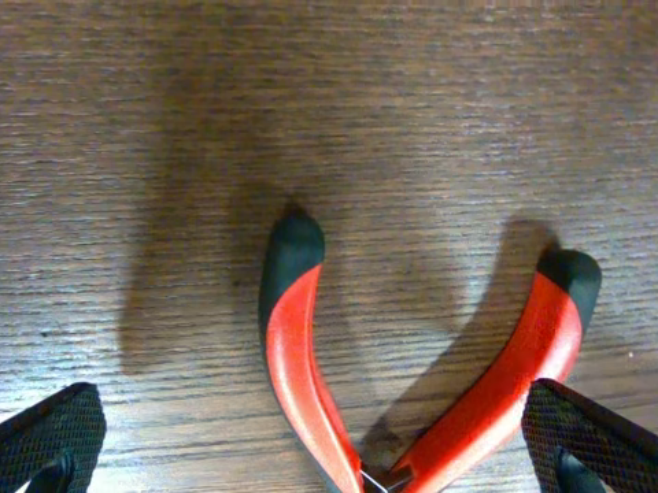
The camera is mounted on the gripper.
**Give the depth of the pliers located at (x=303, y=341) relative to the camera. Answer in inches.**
3.7

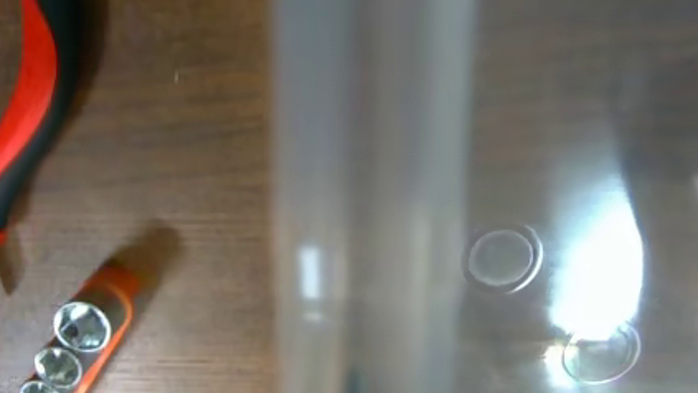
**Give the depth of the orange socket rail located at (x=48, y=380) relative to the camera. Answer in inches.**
6.2

